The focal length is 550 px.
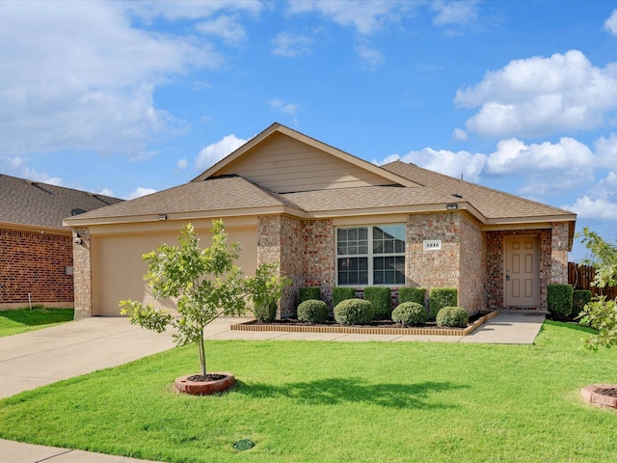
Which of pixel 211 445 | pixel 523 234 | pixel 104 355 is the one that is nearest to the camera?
pixel 211 445

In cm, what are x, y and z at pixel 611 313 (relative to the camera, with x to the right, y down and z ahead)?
(369, 100, 669)

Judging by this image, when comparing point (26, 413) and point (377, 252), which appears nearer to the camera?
point (26, 413)

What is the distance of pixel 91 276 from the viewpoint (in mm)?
16406

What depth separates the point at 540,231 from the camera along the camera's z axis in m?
17.6

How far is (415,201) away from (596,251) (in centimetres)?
739

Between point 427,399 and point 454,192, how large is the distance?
1242 centimetres

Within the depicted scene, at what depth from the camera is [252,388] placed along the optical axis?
24.7ft

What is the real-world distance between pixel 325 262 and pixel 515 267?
22.7 ft

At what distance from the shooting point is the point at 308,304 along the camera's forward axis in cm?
1358

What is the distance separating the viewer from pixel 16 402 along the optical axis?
7375 millimetres

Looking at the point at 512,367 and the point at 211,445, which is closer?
the point at 211,445

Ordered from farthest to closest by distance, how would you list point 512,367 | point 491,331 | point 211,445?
point 491,331, point 512,367, point 211,445

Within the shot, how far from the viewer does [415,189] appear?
51.1 feet

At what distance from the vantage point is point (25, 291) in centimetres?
1920

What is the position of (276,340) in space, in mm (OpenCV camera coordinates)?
(-653, 2213, 11125)

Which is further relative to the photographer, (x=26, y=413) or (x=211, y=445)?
(x=26, y=413)

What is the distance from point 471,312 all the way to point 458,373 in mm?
8245

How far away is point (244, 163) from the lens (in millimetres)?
17922

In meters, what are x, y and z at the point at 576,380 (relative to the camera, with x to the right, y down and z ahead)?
(3.79, 2.10, 7.76)

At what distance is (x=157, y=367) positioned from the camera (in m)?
9.05

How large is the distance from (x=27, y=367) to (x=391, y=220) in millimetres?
9103

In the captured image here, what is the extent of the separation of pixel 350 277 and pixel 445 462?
10074 mm
